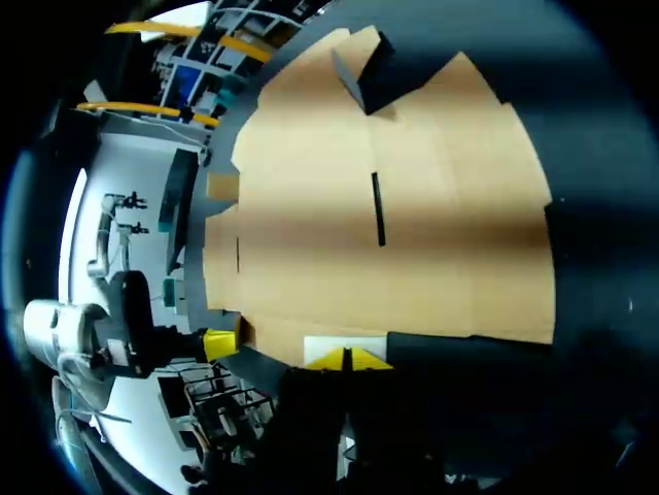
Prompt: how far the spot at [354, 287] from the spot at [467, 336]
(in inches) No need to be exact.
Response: 3 in

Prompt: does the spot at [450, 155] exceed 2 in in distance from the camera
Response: yes

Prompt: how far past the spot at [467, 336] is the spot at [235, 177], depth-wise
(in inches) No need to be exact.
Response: 6 in

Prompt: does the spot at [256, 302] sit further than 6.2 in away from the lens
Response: yes

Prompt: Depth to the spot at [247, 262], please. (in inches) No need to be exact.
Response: 9 in

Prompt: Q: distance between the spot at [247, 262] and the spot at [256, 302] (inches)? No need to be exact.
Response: 2 in

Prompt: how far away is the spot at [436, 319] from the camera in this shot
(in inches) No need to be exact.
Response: 4 in

